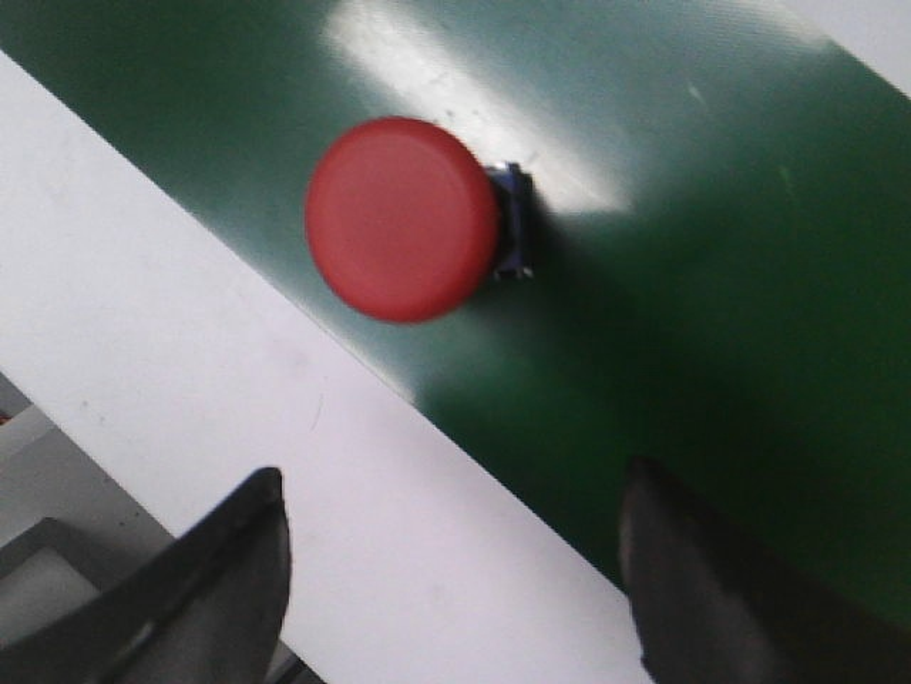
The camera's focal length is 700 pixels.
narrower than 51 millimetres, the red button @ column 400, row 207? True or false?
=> true
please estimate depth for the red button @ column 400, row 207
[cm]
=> around 13.4 centimetres
